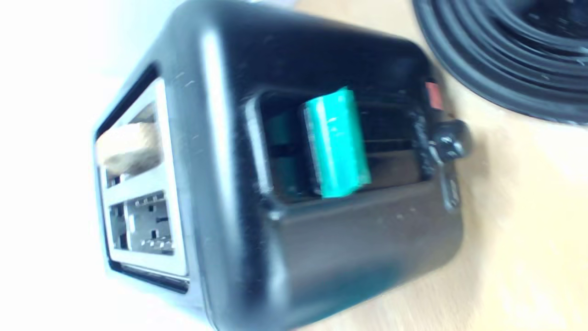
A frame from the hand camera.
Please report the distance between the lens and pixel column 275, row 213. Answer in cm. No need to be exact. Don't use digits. seventeen centimetres
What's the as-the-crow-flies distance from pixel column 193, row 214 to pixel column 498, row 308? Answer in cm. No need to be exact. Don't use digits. thirty centimetres
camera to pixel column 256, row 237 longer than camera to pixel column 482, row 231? nope
